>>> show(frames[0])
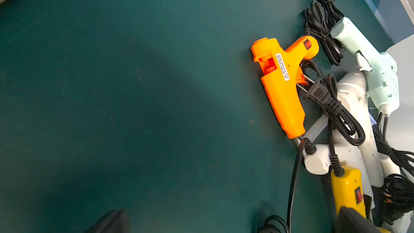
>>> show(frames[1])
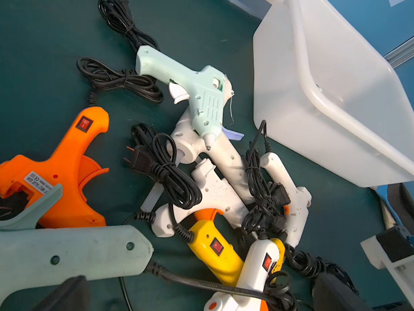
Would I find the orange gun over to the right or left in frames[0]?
right

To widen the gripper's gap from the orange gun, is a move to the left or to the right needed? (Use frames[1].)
right

